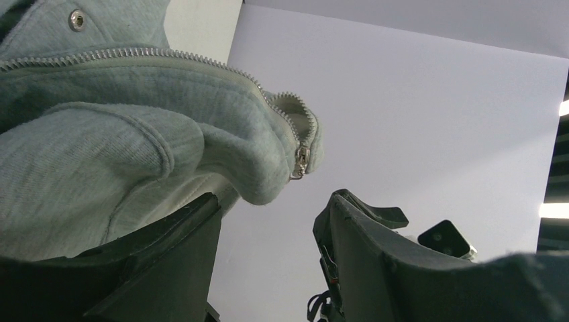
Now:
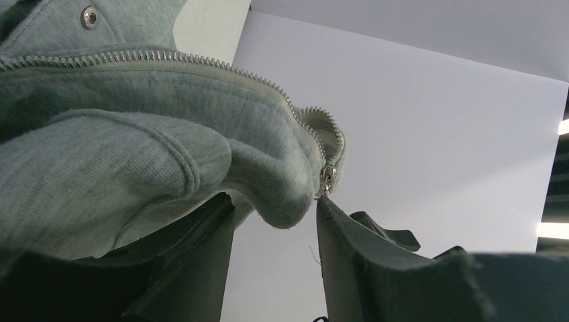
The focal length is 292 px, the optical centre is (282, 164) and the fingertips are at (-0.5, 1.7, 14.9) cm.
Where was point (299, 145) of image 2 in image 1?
[271, 128]
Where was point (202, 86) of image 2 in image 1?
[178, 78]
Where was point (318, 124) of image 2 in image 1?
[292, 108]
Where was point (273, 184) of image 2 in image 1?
[245, 163]
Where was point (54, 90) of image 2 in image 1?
[45, 88]
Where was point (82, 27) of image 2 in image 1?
[71, 30]
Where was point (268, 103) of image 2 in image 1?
[239, 90]
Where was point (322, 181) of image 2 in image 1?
[297, 161]
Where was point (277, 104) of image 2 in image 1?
[248, 91]
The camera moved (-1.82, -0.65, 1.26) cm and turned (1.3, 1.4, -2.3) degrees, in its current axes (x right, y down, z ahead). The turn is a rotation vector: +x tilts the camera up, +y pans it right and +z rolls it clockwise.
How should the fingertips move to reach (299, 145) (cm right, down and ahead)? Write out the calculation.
Match in image 1: (271, 128)
Lens distortion: small
With the camera's turn undone = (271, 128) rotated by (-1.3, -1.4, 2.3) degrees = (265, 134)
Disparity in x = 265 - 299 = -34 px
Pixels from centre = 265 - 282 = -17 px
Depth = (focal length × move right - pixels from centre × move ahead) / disparity = (292 × (-1.82) - (-17) × 1.26) / (-34) = (-531.44 - (-21.42)) / (-34) = -510.02 / (-34) = 15.0 cm
Right of the camera = (x - centre x) × depth / focal length = (299 - 282) × 15.0 / 292 = 0.9 cm
Down from the camera = (y - centre y) × depth / focal length = (145 - 164) × 15.0 / 292 = -1.0 cm
Offset = (right, down, depth) - fingertips = (0.9, -1.0, 15.0) - (-0.5, 1.7, 14.9) = (1.4, -2.7, 0.1) cm
Would the fingertips close on that exact spot? no
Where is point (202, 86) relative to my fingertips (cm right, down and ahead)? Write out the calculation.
Match in image 1: (178, 78)
Lens distortion: small
With the camera's turn undone = (178, 78) rotated by (-1.3, -1.4, 2.3) degrees = (174, 80)
Disparity in x = 174 - 202 = -28 px
Pixels from centre = 174 - 282 = -108 px
Depth = (focal length × move right - pixels from centre × move ahead) / disparity = (292 × (-1.82) - (-108) × 1.26) / (-28) = (-531.44 - (-136.08)) / (-28) = -395.36 / (-28) = 14.1 cm
Right of the camera = (x - centre x) × depth / focal length = (202 - 282) × 14.1 / 292 = -3.9 cm
Down from the camera = (y - centre y) × depth / focal length = (86 - 164) × 14.1 / 292 = -3.8 cm
Offset = (right, down, depth) - fingertips = (-3.9, -3.8, 14.1) - (-0.5, 1.7, 14.9) = (-3.4, -5.5, -0.8) cm
Would the fingertips close on that exact spot? no
